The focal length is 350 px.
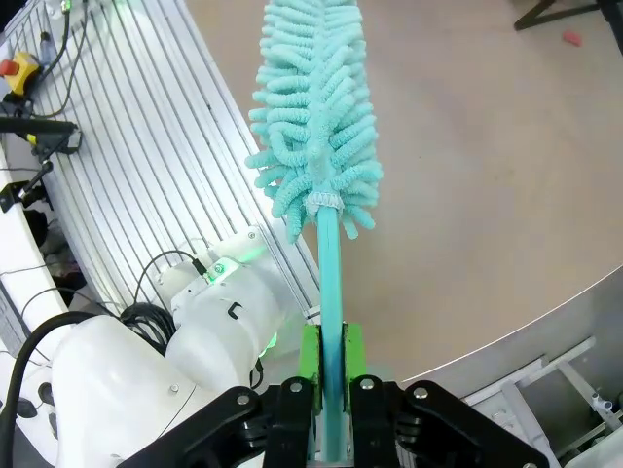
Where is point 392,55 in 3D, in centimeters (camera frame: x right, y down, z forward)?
(11.0, -22.7, 37.7)

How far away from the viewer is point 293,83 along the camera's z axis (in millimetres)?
157

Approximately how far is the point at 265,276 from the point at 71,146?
0.492 m

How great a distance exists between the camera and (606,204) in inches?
13.70

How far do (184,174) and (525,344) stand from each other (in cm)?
158.0

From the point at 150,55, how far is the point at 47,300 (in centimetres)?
54.1

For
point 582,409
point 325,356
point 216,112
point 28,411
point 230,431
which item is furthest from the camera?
point 582,409

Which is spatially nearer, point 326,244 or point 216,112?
point 326,244

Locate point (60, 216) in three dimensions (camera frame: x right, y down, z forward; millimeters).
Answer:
(-546, -62, 678)

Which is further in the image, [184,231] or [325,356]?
[184,231]

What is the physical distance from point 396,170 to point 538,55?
0.252 metres

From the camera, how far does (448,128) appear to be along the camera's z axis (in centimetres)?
38.3

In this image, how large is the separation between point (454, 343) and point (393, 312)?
9.9 centimetres

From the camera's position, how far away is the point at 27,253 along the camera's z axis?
58.8 centimetres

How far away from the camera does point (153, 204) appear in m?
0.627

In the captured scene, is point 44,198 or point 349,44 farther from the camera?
point 44,198

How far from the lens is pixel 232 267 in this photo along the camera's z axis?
59.4 cm

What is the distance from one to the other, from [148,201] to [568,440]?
8.535ft

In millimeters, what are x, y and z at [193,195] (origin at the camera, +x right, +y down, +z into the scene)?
(-192, -86, 609)

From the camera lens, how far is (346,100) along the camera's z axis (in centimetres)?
15.1

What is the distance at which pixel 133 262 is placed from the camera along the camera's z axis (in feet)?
2.181

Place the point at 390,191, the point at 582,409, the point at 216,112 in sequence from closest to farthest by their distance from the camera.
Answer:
the point at 390,191
the point at 216,112
the point at 582,409

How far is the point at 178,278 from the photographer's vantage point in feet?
2.156
